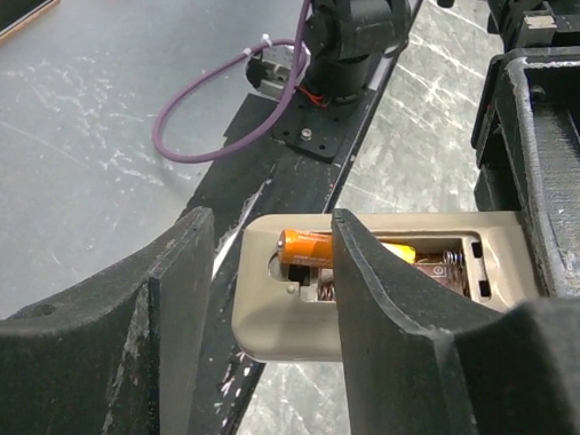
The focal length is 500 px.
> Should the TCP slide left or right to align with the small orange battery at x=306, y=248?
right
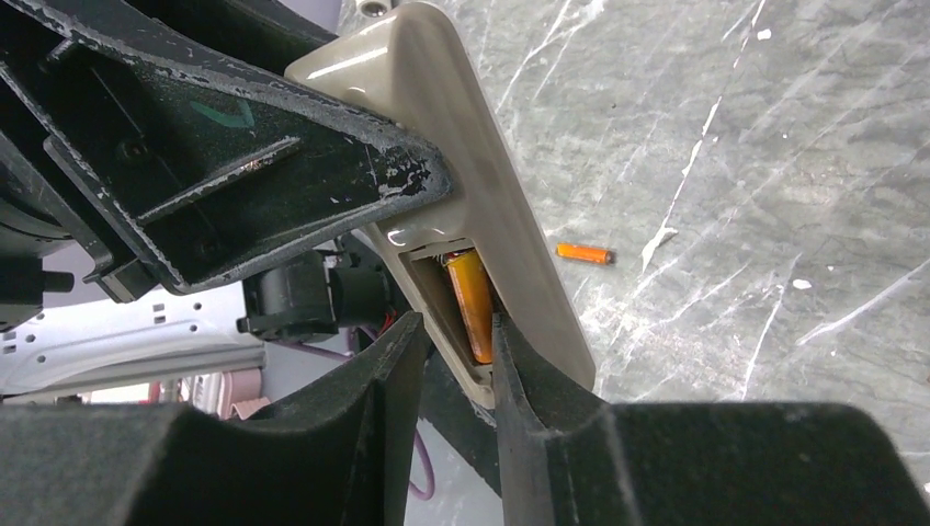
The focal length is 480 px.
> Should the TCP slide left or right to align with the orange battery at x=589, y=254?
right
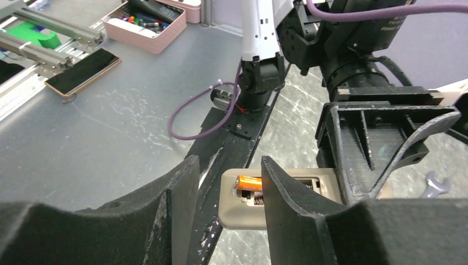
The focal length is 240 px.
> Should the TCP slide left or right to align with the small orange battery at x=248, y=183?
right
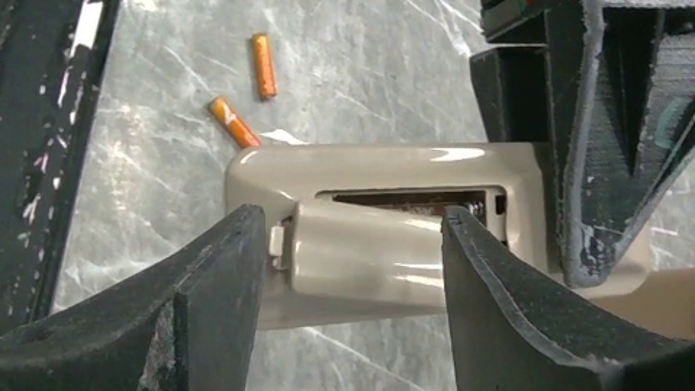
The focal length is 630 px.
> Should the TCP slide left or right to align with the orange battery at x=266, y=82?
left
